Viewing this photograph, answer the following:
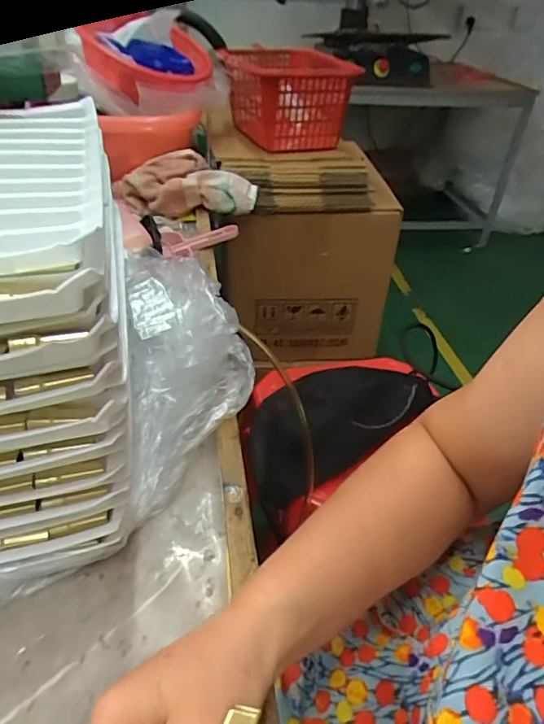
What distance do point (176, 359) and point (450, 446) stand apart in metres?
0.229

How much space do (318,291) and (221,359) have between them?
0.535 m

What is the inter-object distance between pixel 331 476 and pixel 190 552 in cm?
30.3

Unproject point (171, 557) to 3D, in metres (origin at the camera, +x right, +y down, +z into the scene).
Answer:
(-0.073, 0.141, 0.373)

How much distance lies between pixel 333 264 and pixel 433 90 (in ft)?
4.467

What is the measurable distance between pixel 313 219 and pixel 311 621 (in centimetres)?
69.1

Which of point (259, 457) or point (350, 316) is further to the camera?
point (350, 316)

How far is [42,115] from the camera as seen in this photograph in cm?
44.3

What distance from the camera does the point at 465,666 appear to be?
21.8cm

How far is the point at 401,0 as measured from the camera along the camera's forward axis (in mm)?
1805

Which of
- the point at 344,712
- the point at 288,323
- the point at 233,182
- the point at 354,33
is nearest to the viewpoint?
the point at 344,712

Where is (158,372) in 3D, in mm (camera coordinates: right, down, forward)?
(-93, 9, 424)

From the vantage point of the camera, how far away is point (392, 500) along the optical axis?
330 mm

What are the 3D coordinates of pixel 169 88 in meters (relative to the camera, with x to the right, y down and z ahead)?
(-0.155, -0.415, 0.781)

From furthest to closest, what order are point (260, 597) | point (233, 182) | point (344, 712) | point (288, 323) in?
1. point (288, 323)
2. point (233, 182)
3. point (344, 712)
4. point (260, 597)

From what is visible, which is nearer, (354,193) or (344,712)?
(344,712)

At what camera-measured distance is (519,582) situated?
22.0 centimetres

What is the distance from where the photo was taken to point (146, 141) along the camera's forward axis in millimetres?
793

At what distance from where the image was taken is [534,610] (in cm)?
21.9

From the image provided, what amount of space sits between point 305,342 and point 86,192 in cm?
75.3

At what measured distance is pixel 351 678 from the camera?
33.0 centimetres

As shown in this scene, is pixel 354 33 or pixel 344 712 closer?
pixel 344 712

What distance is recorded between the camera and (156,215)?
0.800m
